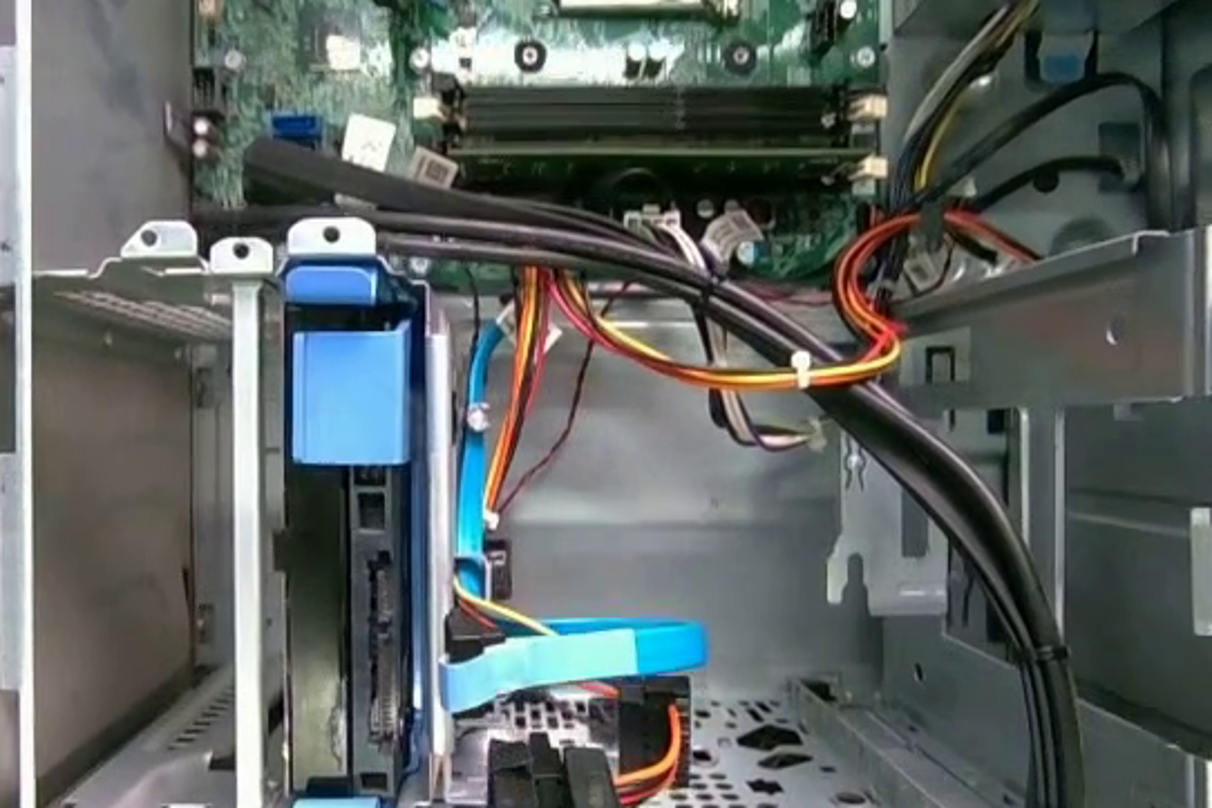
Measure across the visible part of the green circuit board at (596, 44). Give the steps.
Real size ≈ 24.2 cm
Opposite edges: (195, 44), (877, 44)
Apparent size = 877 - 195 = 682 px
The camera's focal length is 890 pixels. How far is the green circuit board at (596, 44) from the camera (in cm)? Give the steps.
Depth = focal length × real size / apparent size = 890 × 24.2 / 682 = 31.6 cm
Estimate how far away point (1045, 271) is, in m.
0.208
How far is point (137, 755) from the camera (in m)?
0.214
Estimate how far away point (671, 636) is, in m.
0.182
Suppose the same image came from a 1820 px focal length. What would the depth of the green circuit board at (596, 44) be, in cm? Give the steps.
Depth = focal length × real size / apparent size = 1820 × 24.2 / 682 = 64.6 cm
